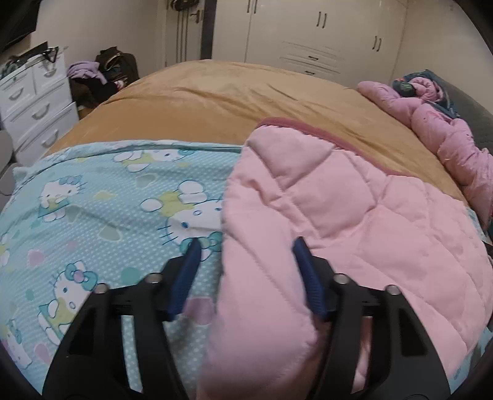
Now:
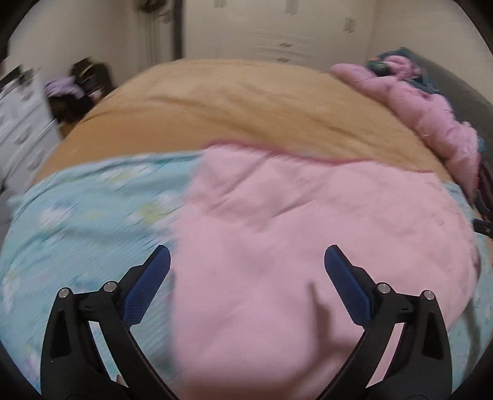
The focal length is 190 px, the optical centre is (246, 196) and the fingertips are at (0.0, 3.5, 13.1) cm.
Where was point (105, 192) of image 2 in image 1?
[121, 173]
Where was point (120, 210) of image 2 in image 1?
[135, 194]
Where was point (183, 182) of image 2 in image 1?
[212, 174]
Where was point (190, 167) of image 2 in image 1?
[220, 159]
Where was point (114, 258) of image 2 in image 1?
[124, 246]
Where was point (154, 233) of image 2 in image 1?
[175, 224]
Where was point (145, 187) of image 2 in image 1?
[168, 173]
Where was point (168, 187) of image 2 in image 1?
[194, 176]
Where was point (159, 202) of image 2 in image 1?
[183, 190]
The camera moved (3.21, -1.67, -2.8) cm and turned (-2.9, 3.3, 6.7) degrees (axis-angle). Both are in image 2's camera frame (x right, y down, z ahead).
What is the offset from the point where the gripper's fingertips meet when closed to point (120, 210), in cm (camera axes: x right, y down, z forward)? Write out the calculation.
In image 1: (135, 194)
Lens distortion: too large to triangulate
Estimated depth ≈ 23.4 cm
Right of the camera ≈ -18.5 cm
Down from the camera ≈ 2.1 cm
Offset = (right, down, depth) − fingertips = (-18.5, 2.1, 23.4) − (0.0, 3.5, 13.1) = (-18.5, -1.4, 10.3) cm
Would closing now pinch that exact spot? no
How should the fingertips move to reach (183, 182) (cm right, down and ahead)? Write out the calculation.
In image 1: (212, 174)
Lens distortion: too large to triangulate
Estimated depth ≈ 28.3 cm
Right of the camera ≈ -9.7 cm
Down from the camera ≈ -2.1 cm
Offset = (right, down, depth) − fingertips = (-9.7, -2.1, 28.3) − (0.0, 3.5, 13.1) = (-9.7, -5.6, 15.2) cm
Would closing now pinch that exact spot? no
